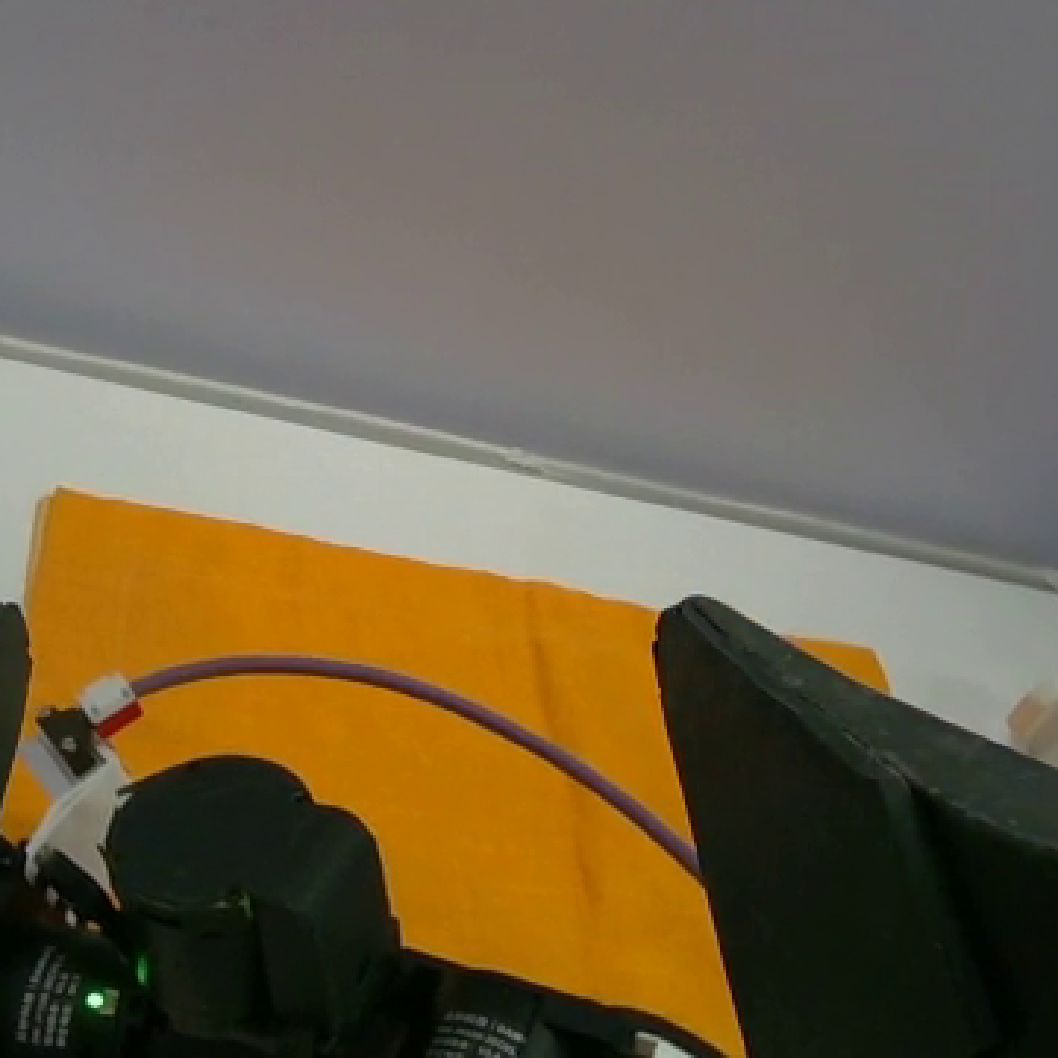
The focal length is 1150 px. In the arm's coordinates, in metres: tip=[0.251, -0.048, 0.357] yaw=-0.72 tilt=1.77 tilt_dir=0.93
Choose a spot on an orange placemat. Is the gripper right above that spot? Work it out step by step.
Orange placemat: at (518, 874)
Going straight down, the gripper lands: below the image
Gap right in the image ≈ 0.193 m
Gap up in the image ≈ 0.211 m
Image right, in the arm's axes = (cos(yaw), sin(yaw)) = (cos(-0.72), sin(-0.72)) = (0.752, -0.659)
Image up, in the arm's axes = (-sin(yaw), cos(yaw)) = (0.659, 0.752)
Move = gap right × image right + gap up × image up = 0.193 × (0.752, -0.659) + 0.211 × (0.659, 0.752) = (0.284, 0.031) m
Target = tip + move = (0.251, -0.048) + (0.284, 0.031) = (0.535, -0.017) m
Length of the move = √(0.284² + 0.031²) = 0.286 m
Lined up (within 0.02 m)? 0.286 ≥ 0.02, so no
